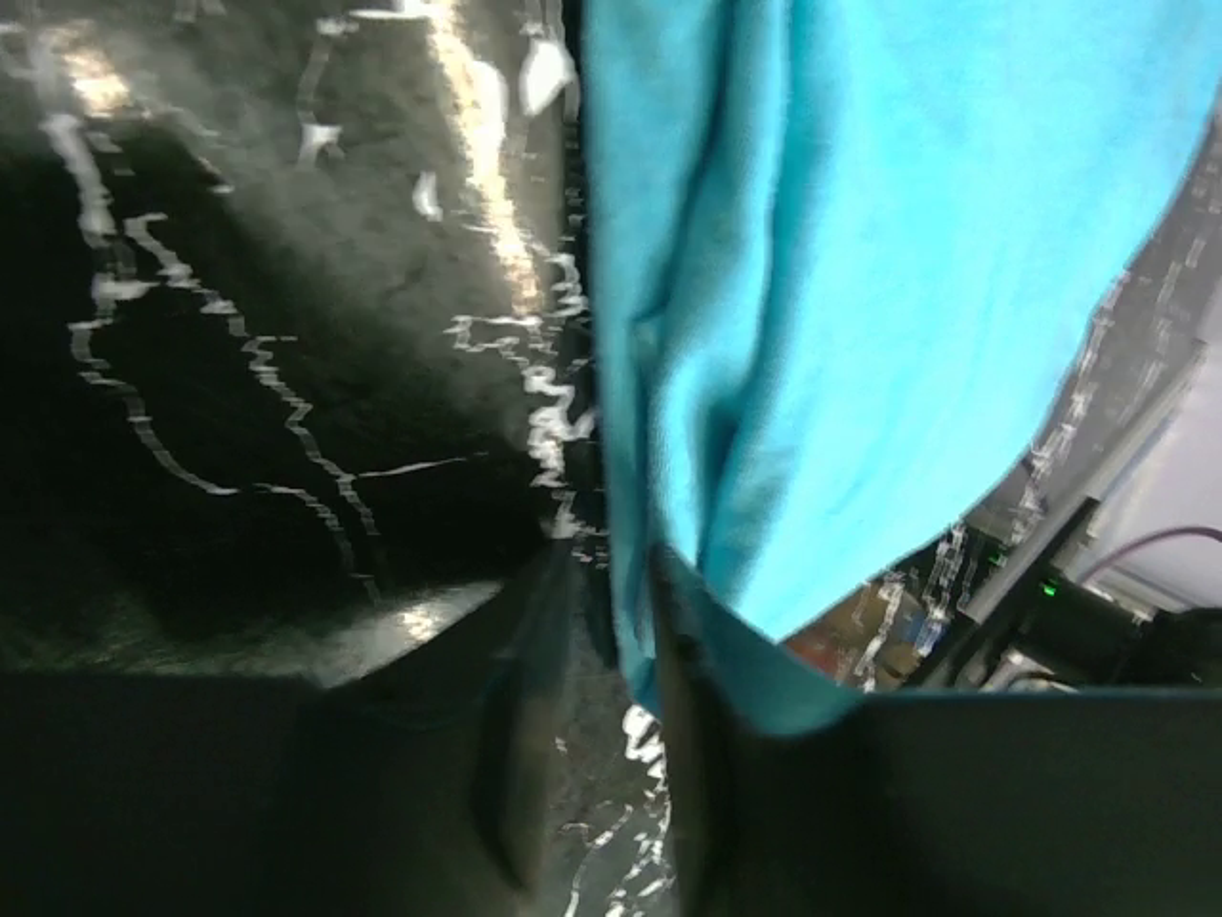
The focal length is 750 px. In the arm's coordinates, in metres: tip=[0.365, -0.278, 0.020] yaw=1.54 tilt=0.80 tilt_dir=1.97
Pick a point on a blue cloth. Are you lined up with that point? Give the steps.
Blue cloth: pixel (867, 209)
Spot straight below the gripper: (604, 562)
Error right in the picture ≈ 0.039 m
Error up in the picture ≈ 0.067 m
Picture right, in the arm's axes = (cos(yaw), sin(yaw)) = (cos(1.54), sin(1.54)) = (0.031, 1.000)
Picture up, in the arm's axes = (-sin(yaw), cos(yaw)) = (-1.000, 0.031)
Move = error right · picture right + error up · picture up = 0.039 · (0.031, 1.000) + 0.067 · (-1.000, 0.031) = (-0.066, 0.041) m
Target = tip + move = (0.365, -0.278) + (-0.066, 0.041) = (0.299, -0.237) m
Length of the move = √((-0.066)² + 0.041²) = 0.078 m
Lined up (within 0.02 m)? 0.078 ≥ 0.02, so no
